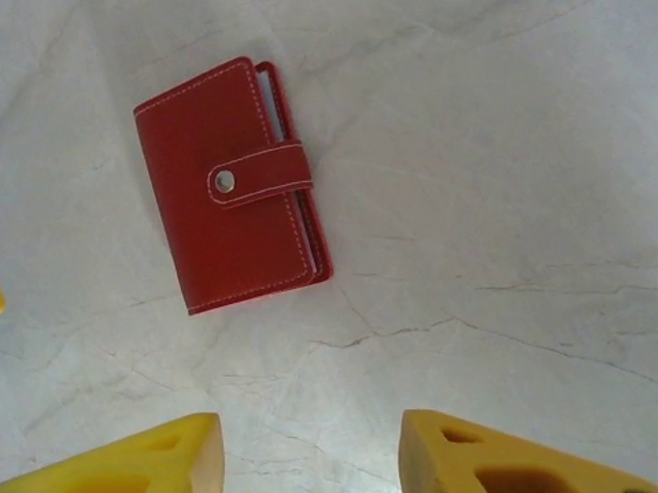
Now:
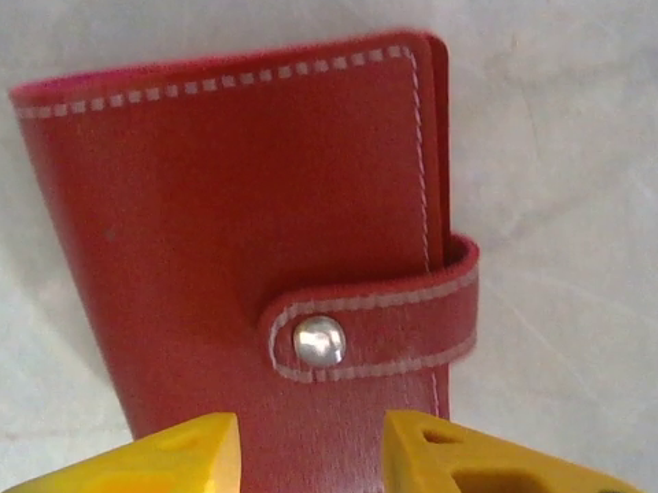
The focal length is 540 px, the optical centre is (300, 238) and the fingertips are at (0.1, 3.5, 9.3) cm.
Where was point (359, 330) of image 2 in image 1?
[240, 173]
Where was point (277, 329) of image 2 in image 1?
[209, 179]
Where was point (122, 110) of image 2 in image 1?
[160, 106]
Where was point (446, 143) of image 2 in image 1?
[278, 99]
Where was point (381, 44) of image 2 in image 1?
[234, 62]
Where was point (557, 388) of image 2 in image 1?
[387, 231]
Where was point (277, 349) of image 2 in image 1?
[210, 189]
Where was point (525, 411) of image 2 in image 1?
[376, 251]
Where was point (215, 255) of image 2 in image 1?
[190, 156]
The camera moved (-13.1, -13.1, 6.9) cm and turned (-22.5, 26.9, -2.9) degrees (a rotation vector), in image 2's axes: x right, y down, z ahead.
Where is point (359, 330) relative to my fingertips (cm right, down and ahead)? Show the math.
Same point in image 1: (240, 173)
Lens distortion: small
With the camera's turn undone = (240, 173) rotated by (22.5, -26.9, 2.9) degrees = (-82, -124)
Disparity in y = -124 - 330 = -454 px
Pixels from centre = -124 - 238 = -362 px
Depth = (focal length * move down - pixels from centre * move ahead) / disparity = (540 * (-13.1) - (-362) * 6.9) / (-454) = (-7074 - (-2497.8)) / (-454) = -4576.2 / (-454) = 10.1 cm
Right of the camera = (x - centre x) * depth / focal length = (359 - 300) * 10.1 / 540 = 1.1 cm
Down from the camera = (y - centre y) * depth / focal length = (330 - 238) * 10.1 / 540 = 1.7 cm
From the fingertips = (right, down, depth) - fingertips = (1.1, 1.7, 10.1) - (0.1, 3.5, 9.3) = (1.0, -1.8, 0.8) cm
Is that point where the fingertips would close? no
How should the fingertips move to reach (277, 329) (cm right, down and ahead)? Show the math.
Same point in image 1: (209, 179)
Lens distortion: small
With the camera's turn undone = (209, 179) rotated by (22.5, -26.9, 2.9) degrees = (-135, -126)
Disparity in y = -126 - 329 = -455 px
Pixels from centre = -126 - 238 = -364 px
Depth = (focal length * move down - pixels from centre * move ahead) / disparity = (540 * (-13.1) - (-364) * 6.9) / (-455) = (-7074 - (-2511.6)) / (-455) = -4562.4 / (-455) = 10.0 cm
Right of the camera = (x - centre x) * depth / focal length = (277 - 300) * 10.0 / 540 = -0.4 cm
Down from the camera = (y - centre y) * depth / focal length = (329 - 238) * 10.0 / 540 = 1.7 cm
From the fingertips = (right, down, depth) - fingertips = (-0.4, 1.7, 10.0) - (0.1, 3.5, 9.3) = (-0.5, -1.8, 0.7) cm
Is that point where the fingertips would close? maybe
